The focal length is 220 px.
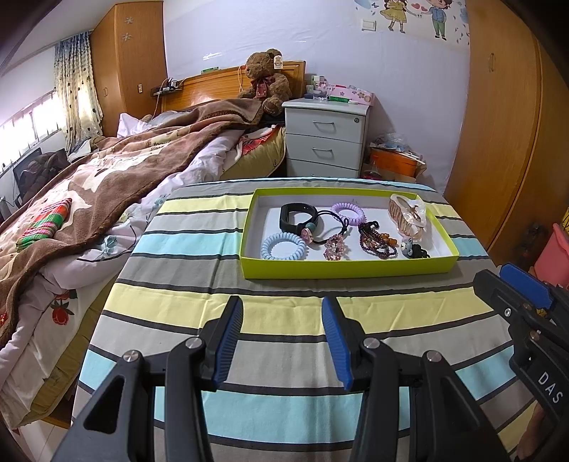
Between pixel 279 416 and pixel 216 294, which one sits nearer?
pixel 279 416

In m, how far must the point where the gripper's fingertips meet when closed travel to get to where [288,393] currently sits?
0.092

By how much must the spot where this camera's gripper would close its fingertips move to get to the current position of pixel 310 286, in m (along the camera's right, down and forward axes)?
(0.032, 0.011, 0.103)

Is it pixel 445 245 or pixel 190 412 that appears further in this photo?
pixel 445 245

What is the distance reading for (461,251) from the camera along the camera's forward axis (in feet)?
0.847

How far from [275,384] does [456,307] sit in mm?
224

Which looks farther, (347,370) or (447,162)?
(447,162)

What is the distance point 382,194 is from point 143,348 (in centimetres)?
39.3

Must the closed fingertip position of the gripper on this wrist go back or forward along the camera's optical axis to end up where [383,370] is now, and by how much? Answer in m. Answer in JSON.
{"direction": "back", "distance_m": 0.070}

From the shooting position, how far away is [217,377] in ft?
0.213

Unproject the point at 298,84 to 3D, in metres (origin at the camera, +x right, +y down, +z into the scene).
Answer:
(0.110, -0.997, 1.096)

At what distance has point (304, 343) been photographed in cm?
18.6

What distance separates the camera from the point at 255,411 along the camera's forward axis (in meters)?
0.140

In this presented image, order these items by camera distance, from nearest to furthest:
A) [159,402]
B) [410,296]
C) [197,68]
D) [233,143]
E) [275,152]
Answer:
[159,402] → [410,296] → [233,143] → [275,152] → [197,68]

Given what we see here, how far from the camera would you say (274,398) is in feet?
0.488

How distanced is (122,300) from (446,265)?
0.413 meters

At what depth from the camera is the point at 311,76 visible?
3.565 feet

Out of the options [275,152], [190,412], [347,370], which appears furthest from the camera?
[275,152]

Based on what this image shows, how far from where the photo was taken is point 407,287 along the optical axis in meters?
0.224

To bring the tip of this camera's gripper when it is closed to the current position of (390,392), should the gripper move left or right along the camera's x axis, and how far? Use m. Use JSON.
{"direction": "right", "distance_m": 0.034}

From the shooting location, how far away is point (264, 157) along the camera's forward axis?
95.0cm

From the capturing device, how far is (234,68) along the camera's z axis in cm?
119.2

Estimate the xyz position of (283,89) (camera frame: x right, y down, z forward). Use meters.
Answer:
(0.015, -0.840, 0.964)

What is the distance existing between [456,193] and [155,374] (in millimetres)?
1408

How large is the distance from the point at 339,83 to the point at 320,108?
0.504 meters

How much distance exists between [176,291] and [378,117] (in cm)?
142.5

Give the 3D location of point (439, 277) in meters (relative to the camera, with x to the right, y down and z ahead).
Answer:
(0.206, 0.043, 0.229)
